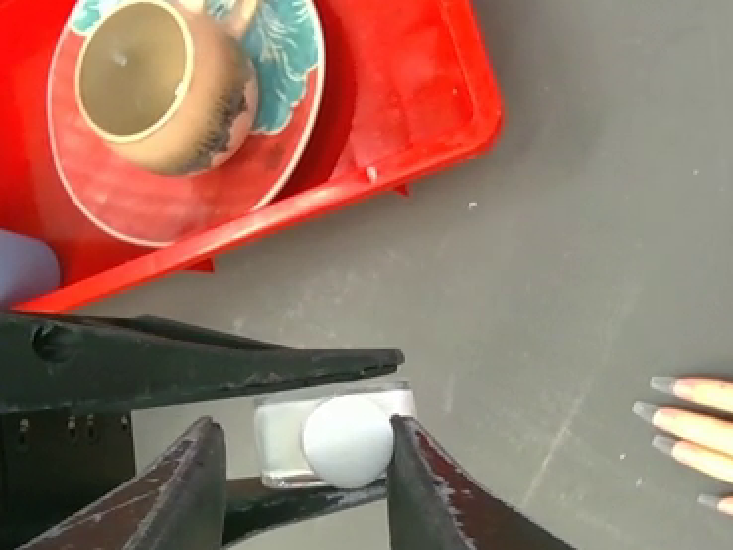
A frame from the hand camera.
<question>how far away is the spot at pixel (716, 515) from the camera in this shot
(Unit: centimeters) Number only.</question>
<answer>41.8</answer>
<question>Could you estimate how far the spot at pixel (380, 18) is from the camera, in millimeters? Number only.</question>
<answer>509</answer>
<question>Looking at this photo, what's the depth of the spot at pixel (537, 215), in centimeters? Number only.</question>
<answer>46.4</answer>
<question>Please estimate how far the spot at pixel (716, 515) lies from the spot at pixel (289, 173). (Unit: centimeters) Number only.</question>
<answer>31.2</answer>
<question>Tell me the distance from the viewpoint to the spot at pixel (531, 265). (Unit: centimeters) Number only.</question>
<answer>46.3</answer>
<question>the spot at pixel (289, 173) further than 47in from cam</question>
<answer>no</answer>
